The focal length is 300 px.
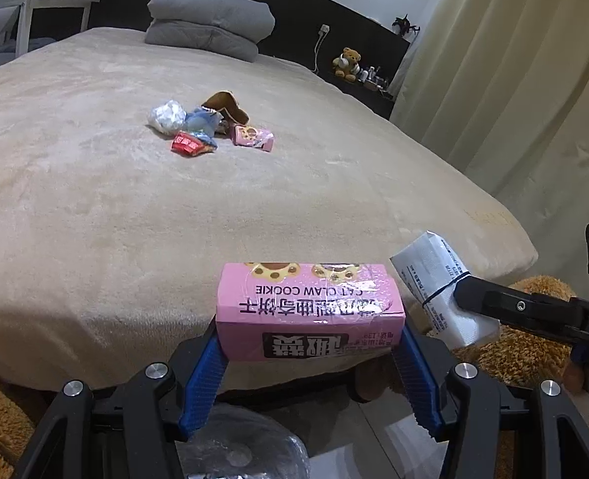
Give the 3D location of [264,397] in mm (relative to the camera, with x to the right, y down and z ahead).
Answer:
(-65, 322, 563)

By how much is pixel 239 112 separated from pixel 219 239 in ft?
0.828

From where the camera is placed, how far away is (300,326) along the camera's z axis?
0.313 ft

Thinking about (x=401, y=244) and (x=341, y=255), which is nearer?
(x=341, y=255)

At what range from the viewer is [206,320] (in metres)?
0.239

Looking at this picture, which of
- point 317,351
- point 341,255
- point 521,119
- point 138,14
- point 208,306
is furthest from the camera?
point 138,14

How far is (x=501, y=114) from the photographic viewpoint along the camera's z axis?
126.5 centimetres

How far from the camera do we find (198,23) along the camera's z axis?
3.983ft

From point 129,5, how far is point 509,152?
2.343 m

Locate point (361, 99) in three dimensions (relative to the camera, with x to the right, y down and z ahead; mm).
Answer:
(492, -1056, 2086)

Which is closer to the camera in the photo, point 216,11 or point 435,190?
point 435,190

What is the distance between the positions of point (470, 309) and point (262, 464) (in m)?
0.539

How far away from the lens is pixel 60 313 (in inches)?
7.00

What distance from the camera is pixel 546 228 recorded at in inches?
39.44

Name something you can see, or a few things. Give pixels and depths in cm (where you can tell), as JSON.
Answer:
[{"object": "clear plastic trash bag", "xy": [245, 475]}, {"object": "pink cookie box", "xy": [310, 310], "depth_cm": 9.7}, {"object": "folded grey blanket", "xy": [212, 20], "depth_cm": 121.7}, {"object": "beige bed", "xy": [65, 203], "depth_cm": 21.6}, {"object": "white desk", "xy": [24, 27]}]

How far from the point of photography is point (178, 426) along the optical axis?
0.061 m

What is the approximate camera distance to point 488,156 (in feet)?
4.370

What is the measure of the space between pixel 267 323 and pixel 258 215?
225mm
